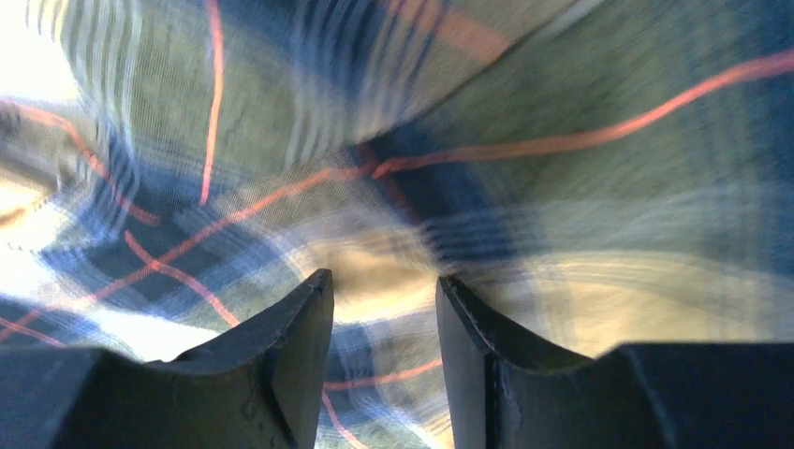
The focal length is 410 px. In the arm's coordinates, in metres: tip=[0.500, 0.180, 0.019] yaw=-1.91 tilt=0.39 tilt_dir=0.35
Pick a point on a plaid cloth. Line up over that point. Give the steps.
Plaid cloth: at (530, 145)
Going straight down, the gripper lands at: (383, 278)
Gap right in the picture ≈ 0.042 m
Gap up in the picture ≈ 0.056 m
Picture right, in the arm's axes = (cos(yaw), sin(yaw)) = (cos(-1.91), sin(-1.91)) = (-0.333, -0.943)
Picture up, in the arm's axes = (-sin(yaw), cos(yaw)) = (0.943, -0.333)
Move = gap right × picture right + gap up × picture up = 0.042 × (-0.333, -0.943) + 0.056 × (0.943, -0.333) = (0.039, -0.058) m
Goal = tip + move = (0.500, 0.180) + (0.039, -0.058) = (0.539, 0.122) m
Length of the move = √(0.039² + (-0.058)²) = 0.070 m
Lined up before the move (within 0.02 m)? 0.070 ≥ 0.02, so no
